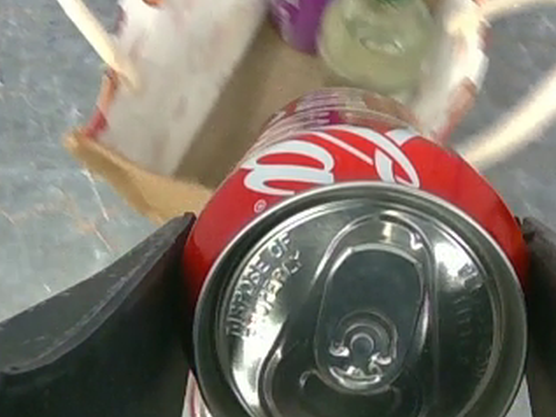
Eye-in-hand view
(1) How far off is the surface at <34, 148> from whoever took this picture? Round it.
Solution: 49 centimetres
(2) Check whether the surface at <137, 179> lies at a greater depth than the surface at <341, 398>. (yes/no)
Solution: yes
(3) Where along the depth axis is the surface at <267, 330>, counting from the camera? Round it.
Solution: 11 centimetres
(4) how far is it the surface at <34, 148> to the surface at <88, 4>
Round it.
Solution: 11 centimetres
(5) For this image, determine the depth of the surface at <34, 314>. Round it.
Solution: 10 centimetres
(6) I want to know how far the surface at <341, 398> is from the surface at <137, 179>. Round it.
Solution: 24 centimetres
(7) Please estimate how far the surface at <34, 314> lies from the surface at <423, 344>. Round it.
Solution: 6 centimetres
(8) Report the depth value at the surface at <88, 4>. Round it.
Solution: 51 centimetres
